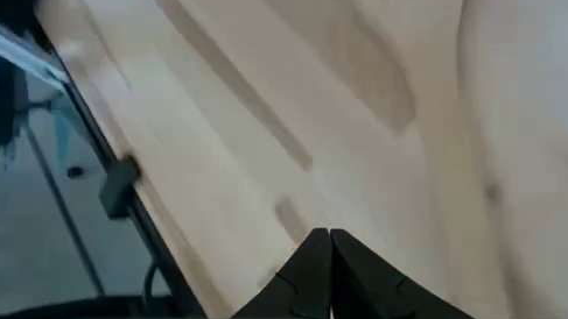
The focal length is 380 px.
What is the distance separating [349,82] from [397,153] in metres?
0.048

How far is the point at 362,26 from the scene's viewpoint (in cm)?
20.8

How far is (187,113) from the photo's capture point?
11.41 inches

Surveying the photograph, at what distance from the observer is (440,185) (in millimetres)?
181

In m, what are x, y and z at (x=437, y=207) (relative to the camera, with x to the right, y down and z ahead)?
(0.075, 0.024, 0.182)

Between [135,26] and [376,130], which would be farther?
[135,26]

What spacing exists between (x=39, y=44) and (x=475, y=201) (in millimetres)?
443

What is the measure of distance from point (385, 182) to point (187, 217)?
15.9cm

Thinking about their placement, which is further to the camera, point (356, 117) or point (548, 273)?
point (356, 117)

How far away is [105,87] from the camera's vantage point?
1.171 ft

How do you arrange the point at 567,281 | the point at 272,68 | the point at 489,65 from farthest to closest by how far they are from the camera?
the point at 272,68 > the point at 489,65 > the point at 567,281

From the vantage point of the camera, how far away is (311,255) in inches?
3.25

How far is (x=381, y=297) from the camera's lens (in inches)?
2.49

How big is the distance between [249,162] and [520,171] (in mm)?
156

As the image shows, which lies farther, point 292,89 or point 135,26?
point 135,26

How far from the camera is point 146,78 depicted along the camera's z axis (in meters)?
0.321

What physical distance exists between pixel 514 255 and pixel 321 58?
0.468 feet

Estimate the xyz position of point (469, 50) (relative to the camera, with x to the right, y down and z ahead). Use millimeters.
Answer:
(86, -51, 176)

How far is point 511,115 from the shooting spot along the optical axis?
16.5 centimetres

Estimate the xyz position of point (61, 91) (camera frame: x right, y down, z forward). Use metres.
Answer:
(-0.232, -0.071, 0.405)

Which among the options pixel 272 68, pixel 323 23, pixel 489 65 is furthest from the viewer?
pixel 272 68

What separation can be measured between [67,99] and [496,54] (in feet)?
1.289

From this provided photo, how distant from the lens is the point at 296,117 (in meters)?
0.232
